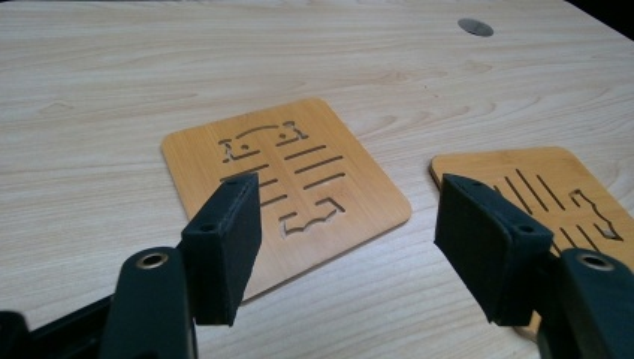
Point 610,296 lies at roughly 2 inches from the camera.
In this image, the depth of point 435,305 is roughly 7 inches.
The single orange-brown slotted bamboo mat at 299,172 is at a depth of 9 inches.
